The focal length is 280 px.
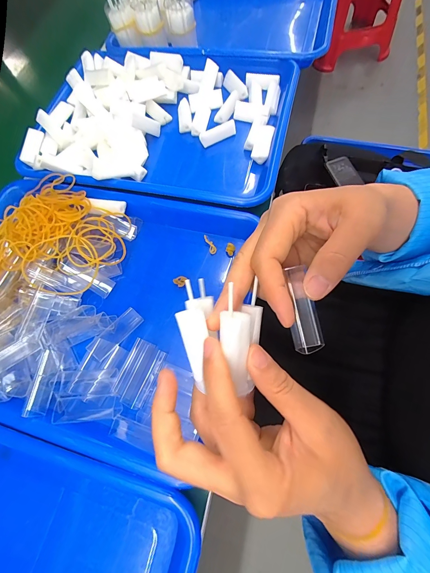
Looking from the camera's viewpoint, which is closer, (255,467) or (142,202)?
(255,467)

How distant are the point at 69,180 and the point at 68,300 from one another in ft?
0.50

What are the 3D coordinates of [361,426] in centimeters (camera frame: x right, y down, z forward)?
(14.6, 13.9, 27.5)

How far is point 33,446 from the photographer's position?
0.22 metres

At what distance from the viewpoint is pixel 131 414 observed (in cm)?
23.6

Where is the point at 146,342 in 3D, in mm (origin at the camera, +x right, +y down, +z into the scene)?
(-68, 55, 272)

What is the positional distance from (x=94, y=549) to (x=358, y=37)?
6.883 ft

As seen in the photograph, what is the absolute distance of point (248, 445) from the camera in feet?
0.44

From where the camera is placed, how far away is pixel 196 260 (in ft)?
0.97

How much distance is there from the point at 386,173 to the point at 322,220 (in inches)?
5.49

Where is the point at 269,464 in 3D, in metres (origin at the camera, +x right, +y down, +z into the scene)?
(0.027, 0.088, 0.136)

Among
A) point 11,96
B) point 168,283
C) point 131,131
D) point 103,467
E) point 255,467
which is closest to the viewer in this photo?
point 255,467

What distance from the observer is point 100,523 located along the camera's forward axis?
8.75 inches

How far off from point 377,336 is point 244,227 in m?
0.19

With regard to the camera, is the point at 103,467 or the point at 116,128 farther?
the point at 116,128

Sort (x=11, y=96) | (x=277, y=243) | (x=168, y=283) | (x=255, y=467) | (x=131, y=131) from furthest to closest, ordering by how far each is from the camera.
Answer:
(x=11, y=96)
(x=131, y=131)
(x=168, y=283)
(x=277, y=243)
(x=255, y=467)

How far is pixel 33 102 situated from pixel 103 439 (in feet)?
5.69

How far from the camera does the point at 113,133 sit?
0.36 m

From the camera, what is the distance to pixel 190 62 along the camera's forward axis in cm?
39.8

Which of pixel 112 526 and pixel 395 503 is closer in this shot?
pixel 395 503

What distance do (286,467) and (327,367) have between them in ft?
0.65

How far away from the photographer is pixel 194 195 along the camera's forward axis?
0.994ft

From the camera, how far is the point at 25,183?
13.48 inches
